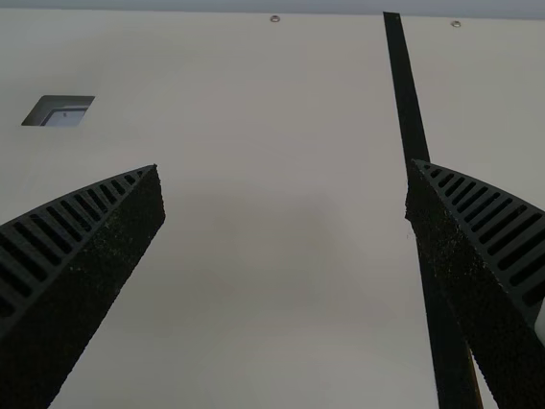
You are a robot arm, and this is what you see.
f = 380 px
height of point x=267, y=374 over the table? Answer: 0.0 cm
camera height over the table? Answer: 27.8 cm
